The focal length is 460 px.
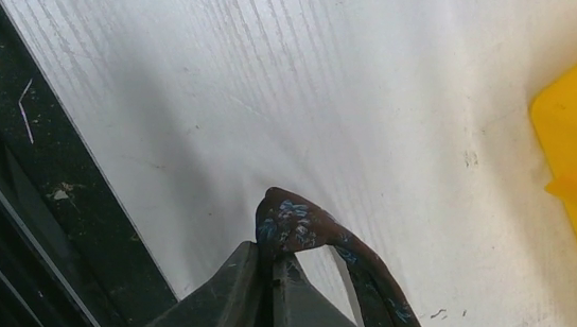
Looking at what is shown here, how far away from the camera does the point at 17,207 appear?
0.172 meters

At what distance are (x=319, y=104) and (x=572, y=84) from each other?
0.101m

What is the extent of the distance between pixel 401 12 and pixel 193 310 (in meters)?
0.130

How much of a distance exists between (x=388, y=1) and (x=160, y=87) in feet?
0.278

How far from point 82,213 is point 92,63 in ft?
0.213

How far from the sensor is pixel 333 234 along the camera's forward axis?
0.152 meters

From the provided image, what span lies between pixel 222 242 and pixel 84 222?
0.056 meters

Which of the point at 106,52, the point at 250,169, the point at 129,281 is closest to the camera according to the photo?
the point at 106,52

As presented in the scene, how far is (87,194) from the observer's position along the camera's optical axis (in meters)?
0.179

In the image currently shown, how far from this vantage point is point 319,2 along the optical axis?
16.0 centimetres

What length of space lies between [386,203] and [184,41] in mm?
104

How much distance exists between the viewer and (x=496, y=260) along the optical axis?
225 mm

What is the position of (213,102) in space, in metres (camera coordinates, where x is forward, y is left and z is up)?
(0.162, 0.026, 0.021)

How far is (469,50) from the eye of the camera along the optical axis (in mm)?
180

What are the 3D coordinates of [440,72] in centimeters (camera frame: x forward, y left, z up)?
(18.1, -5.9, 3.5)

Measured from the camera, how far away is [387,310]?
15.9 centimetres

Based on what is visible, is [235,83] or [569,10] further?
[569,10]

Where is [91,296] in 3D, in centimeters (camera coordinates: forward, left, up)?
(19.4, 8.6, -5.8)

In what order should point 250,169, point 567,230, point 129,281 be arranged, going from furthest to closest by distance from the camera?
point 567,230, point 129,281, point 250,169

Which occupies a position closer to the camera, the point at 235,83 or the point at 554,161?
the point at 235,83

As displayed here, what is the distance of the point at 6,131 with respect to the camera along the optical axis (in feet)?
0.536

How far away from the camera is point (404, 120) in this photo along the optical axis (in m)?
0.184
